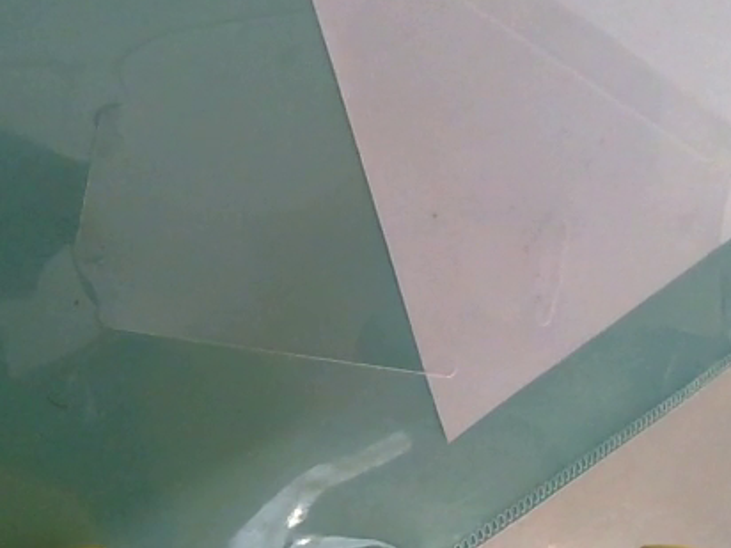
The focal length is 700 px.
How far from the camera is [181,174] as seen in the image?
0.339 feet

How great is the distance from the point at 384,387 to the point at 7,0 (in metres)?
0.083

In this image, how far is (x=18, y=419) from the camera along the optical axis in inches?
3.69

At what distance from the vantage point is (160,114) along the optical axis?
3.96 inches

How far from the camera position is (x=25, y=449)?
0.095m

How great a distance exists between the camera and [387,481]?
13.2 centimetres

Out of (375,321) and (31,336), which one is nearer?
(31,336)

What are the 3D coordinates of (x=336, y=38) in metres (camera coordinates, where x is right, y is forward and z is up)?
(-0.005, 0.115, 0.038)

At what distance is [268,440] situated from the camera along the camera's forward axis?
0.116 metres

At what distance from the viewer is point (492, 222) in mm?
139

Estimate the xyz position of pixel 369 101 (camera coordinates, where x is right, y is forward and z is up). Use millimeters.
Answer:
(1, 120, 29)

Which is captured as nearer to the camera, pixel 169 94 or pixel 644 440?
pixel 169 94

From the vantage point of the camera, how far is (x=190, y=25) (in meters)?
0.102

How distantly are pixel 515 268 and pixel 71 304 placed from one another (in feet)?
0.283

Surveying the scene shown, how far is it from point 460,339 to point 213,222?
5.6 cm

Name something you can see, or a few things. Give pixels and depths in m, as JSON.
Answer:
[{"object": "sheet", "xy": [558, 165], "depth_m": 0.148}]

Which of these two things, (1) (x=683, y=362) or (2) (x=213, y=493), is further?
(1) (x=683, y=362)
